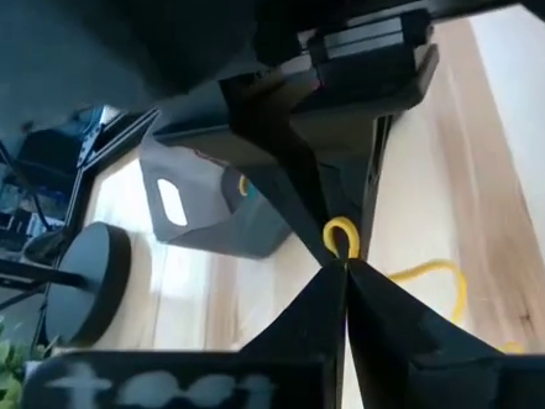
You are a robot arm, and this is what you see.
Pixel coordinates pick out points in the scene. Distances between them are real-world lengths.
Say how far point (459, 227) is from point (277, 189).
5 inches
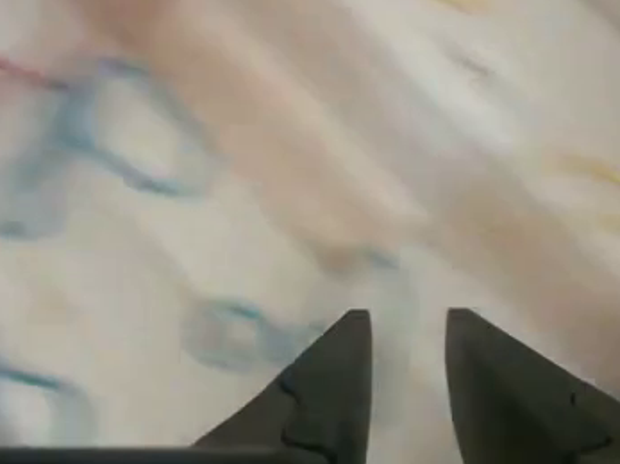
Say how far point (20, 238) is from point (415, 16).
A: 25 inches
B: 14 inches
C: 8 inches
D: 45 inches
C
